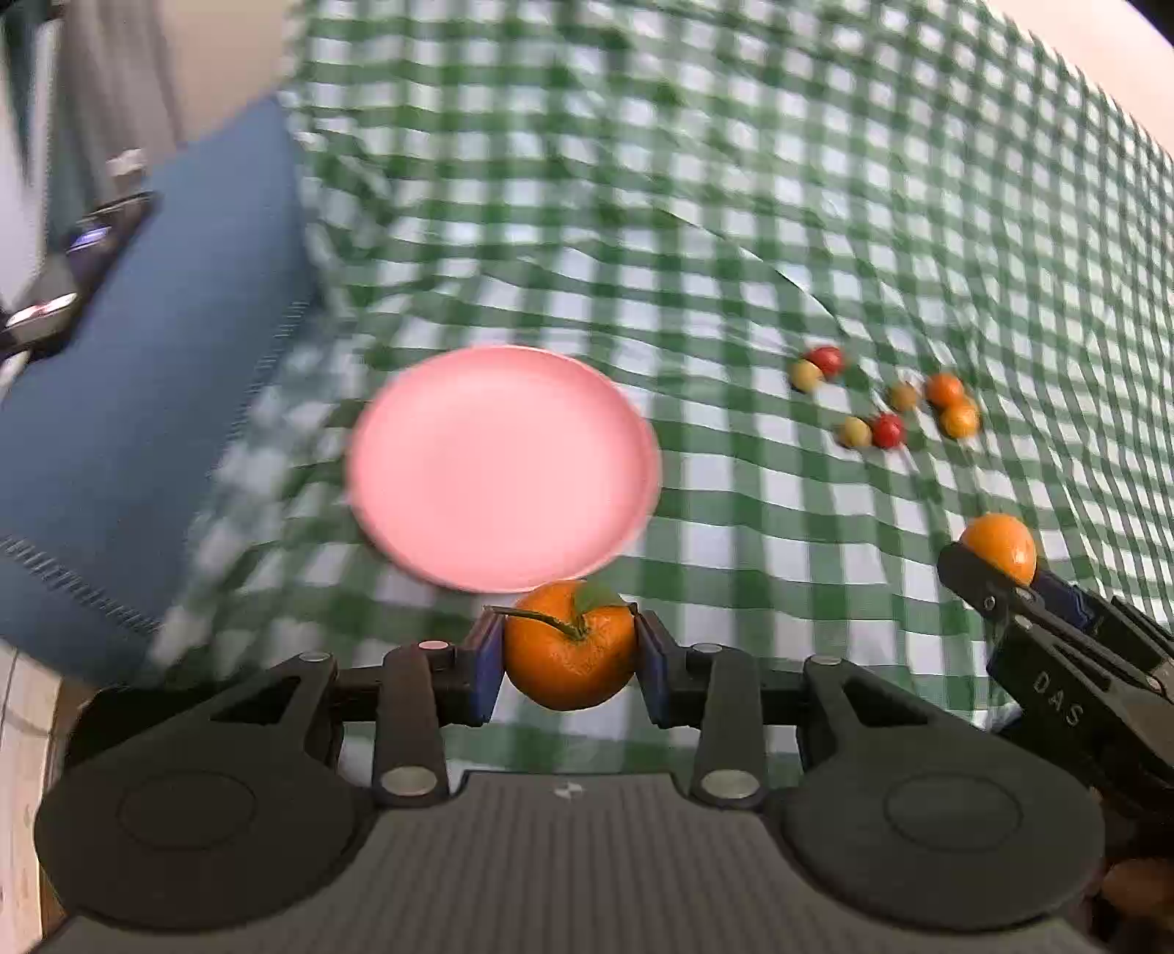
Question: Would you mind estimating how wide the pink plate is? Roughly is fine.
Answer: 20 centimetres

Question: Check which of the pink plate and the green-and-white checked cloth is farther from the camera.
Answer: the green-and-white checked cloth

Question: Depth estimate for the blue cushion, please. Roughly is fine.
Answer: 23 centimetres

